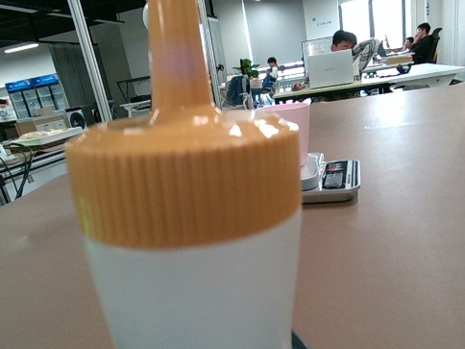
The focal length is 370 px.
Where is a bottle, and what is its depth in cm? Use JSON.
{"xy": [186, 192], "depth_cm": 6.7}
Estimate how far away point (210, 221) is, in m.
0.069
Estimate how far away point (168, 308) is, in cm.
7.4
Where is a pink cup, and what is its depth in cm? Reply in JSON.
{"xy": [295, 112], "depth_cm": 48.4}
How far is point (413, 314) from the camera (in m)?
0.253
